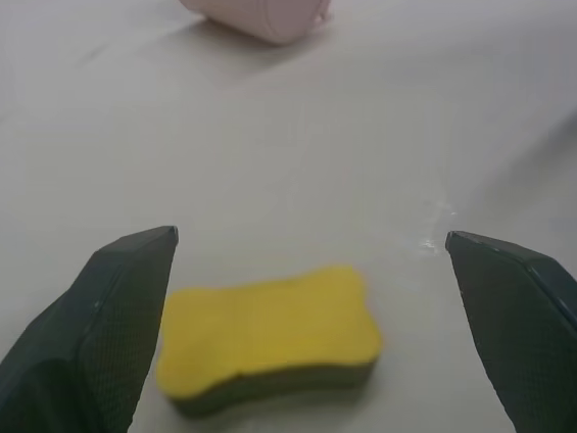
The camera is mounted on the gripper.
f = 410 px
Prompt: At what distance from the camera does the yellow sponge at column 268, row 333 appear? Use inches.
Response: 4.9 inches.

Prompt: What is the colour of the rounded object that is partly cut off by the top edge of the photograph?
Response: The rounded object at the top edge is pale pink.

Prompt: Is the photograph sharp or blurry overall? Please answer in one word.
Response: Blurry

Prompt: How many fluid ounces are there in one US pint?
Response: 16 US fluid ounces

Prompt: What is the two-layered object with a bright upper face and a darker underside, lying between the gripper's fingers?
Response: It appears to be a cleaning sponge with a scouring layer.

